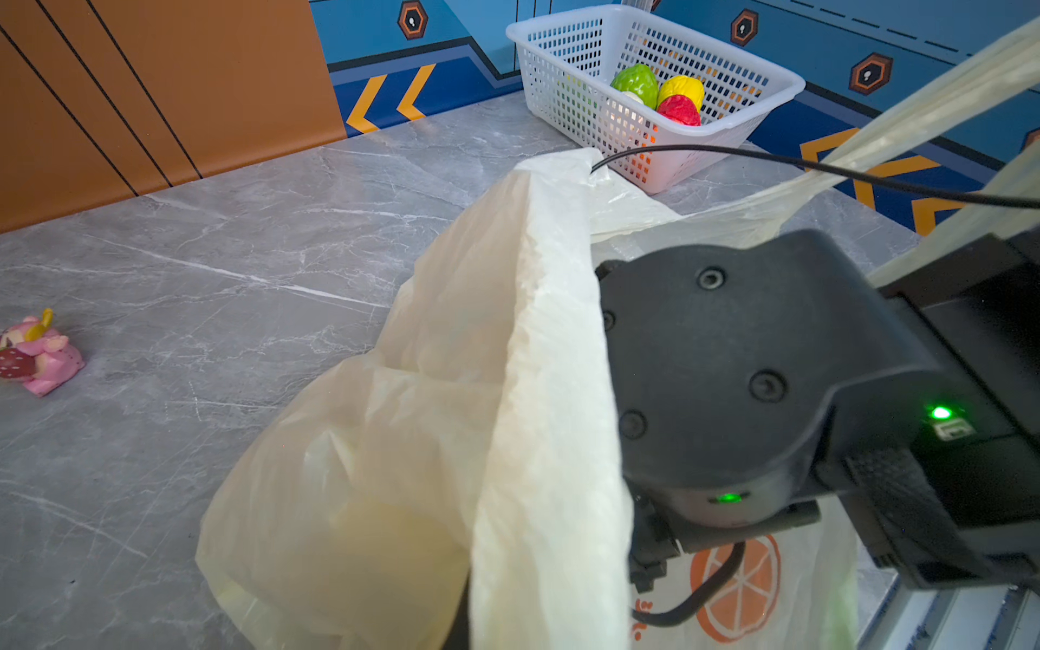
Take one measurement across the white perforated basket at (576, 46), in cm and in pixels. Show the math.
Physical span: about 36.3 cm
Edge pixels: (523, 83), (787, 70)
Apparent span = sqrt((787 - 523)^2 + (83 - 70)^2) = 264 px
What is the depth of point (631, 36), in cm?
62.9
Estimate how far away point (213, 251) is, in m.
0.398
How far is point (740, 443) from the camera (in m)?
0.067
